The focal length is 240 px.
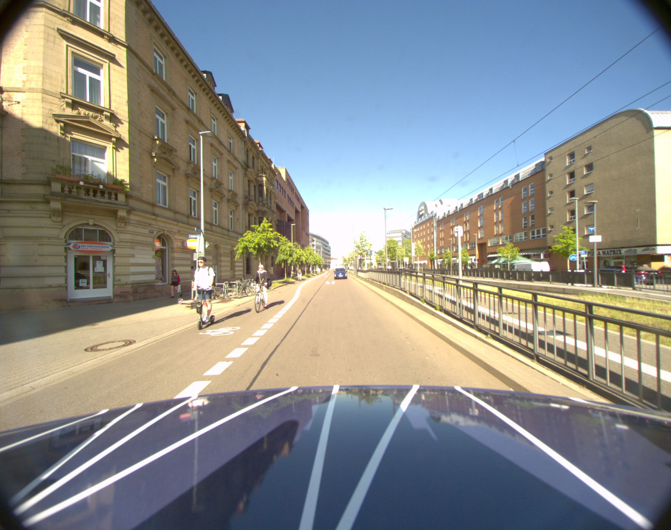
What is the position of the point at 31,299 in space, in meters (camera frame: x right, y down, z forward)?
(-12.35, 1.27, 9.55)

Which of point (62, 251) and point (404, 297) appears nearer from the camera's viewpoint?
point (404, 297)

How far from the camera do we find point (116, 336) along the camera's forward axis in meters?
6.40

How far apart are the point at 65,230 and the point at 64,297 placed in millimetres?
2868

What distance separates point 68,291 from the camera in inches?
409

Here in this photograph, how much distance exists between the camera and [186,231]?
1587 centimetres

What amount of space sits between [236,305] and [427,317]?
29.5ft

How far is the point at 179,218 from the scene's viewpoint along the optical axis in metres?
15.3

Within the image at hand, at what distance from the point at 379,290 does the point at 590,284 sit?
1139 centimetres

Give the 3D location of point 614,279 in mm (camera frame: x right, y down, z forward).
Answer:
(13907, 611, 11803)

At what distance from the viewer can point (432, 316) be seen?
639 cm

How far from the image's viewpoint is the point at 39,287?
967cm

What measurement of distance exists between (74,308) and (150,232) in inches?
187

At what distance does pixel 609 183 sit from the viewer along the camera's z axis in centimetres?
2908

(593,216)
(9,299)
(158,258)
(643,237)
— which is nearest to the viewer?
(9,299)

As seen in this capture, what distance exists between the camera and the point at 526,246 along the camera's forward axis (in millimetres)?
43225

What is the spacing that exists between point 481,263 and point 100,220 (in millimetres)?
66681

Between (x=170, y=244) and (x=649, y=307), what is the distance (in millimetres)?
22570

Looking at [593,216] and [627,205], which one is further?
[593,216]

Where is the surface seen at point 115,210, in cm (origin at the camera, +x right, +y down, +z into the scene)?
(-995, -258, 1059)

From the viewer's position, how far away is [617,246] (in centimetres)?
2842

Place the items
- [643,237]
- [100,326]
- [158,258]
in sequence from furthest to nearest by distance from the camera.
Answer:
[643,237] → [158,258] → [100,326]

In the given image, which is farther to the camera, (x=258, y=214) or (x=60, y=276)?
(x=258, y=214)
